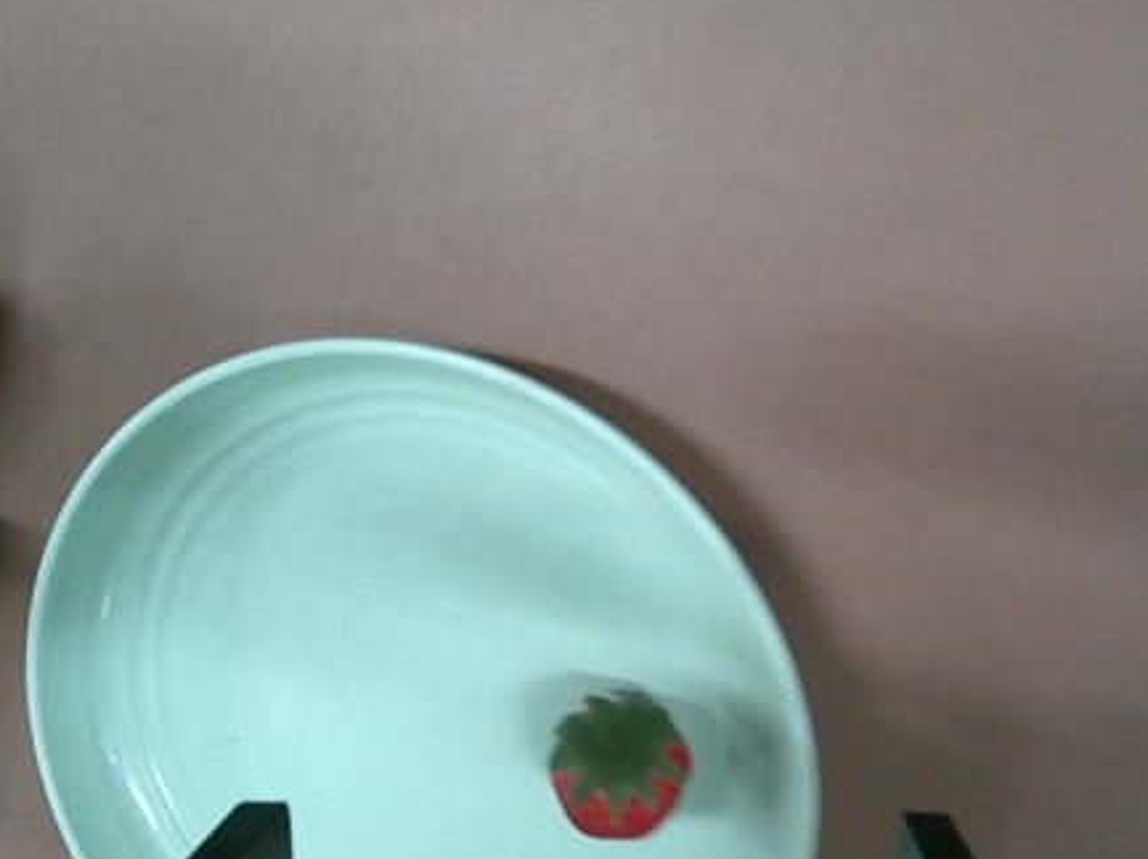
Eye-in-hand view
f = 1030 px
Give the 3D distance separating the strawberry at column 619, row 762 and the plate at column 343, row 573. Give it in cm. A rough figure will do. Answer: approx 9 cm
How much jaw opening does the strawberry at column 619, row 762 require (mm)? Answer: Approximately 30 mm.
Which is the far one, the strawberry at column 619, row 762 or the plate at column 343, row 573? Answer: My answer is the plate.
